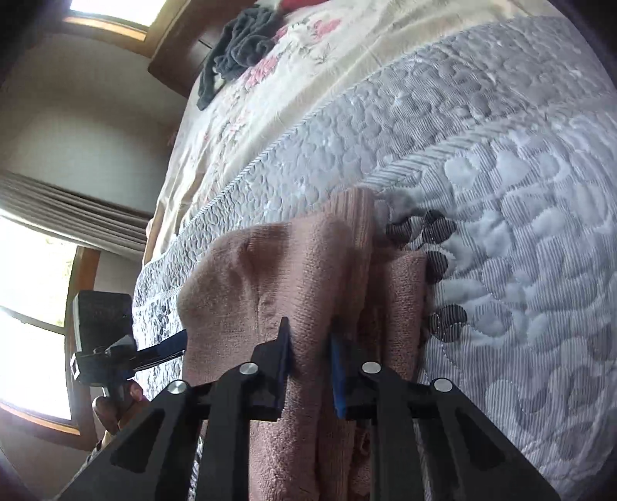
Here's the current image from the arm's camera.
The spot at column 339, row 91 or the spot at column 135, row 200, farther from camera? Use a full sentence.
Given the spot at column 339, row 91 and the spot at column 135, row 200, the farther one from the lens is the spot at column 135, row 200.

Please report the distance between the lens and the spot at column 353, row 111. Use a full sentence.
Relative to the camera, the spot at column 353, row 111 sits at a depth of 20 cm.

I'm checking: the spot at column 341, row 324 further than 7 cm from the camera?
yes

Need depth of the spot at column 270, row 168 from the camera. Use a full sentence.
The camera is separated from the spot at column 270, row 168 by 32 cm.

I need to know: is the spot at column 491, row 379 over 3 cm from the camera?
yes

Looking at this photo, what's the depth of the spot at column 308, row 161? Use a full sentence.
The spot at column 308, row 161 sits 24 cm from the camera.

